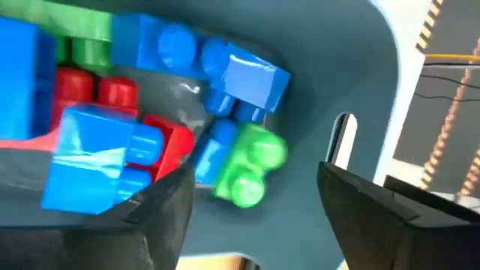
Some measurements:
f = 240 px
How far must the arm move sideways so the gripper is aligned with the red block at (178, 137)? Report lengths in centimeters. Lining my fingers up with the red block at (178, 137) takes a sideways move of 5.5 centimeters left.
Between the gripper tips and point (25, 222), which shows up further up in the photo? In the photo, the gripper tips appear further up.
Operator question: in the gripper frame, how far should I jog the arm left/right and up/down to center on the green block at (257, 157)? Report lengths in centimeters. The alignment correction needed for the green block at (257, 157) in the gripper frame is 0.3 centimeters right and 2.6 centimeters down.
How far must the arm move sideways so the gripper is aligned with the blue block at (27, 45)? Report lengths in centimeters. Lining my fingers up with the blue block at (27, 45) takes a sideways move of 12.1 centimeters left.
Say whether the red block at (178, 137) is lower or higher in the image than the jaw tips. In the image, the red block at (178, 137) appears higher than the jaw tips.
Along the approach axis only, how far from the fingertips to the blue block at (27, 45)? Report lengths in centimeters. The forward offset of the blue block at (27, 45) from the gripper's fingertips along the approach axis is 3.8 centimeters.
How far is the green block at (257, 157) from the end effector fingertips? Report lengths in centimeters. The green block at (257, 157) is located 7.5 centimeters from the end effector's fingertips.
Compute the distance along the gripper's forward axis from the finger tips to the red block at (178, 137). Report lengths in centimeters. The along-axis distance from the fingertips to the red block at (178, 137) works out to 7.0 centimeters.
